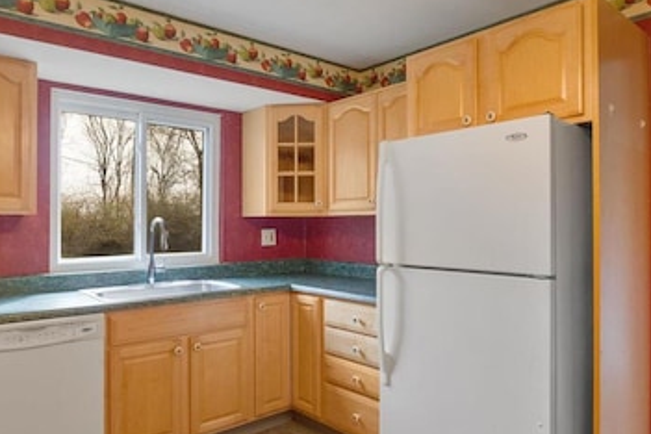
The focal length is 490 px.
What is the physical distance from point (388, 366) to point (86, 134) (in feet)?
7.26

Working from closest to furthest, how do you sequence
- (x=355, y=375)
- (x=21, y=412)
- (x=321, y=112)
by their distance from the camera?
1. (x=21, y=412)
2. (x=355, y=375)
3. (x=321, y=112)

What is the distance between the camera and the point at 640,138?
2.10m

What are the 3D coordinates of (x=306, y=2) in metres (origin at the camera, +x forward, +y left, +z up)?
(2.45, 0.10, 1.03)

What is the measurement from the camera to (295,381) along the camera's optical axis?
3.01 meters

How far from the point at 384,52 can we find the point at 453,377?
210cm

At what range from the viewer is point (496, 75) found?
2.12m

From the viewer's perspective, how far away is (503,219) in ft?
5.83

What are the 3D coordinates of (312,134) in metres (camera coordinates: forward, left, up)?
(3.37, 0.10, 0.55)

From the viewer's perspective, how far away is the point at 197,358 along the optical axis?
2.60 metres

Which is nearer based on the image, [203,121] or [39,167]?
[39,167]

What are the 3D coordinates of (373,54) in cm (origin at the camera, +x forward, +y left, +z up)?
(324, -30, 103)

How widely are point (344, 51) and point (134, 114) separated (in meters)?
1.38

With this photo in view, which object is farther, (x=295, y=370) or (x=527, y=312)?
(x=295, y=370)

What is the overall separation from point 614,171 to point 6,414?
2.61m

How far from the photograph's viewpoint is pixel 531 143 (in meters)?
1.71

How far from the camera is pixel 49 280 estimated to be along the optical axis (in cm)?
265

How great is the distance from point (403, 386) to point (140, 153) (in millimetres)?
2152

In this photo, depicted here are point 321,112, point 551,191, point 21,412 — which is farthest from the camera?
point 321,112

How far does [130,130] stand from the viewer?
3.12 metres

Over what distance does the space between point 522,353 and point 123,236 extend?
241cm

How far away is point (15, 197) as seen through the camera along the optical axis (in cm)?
233
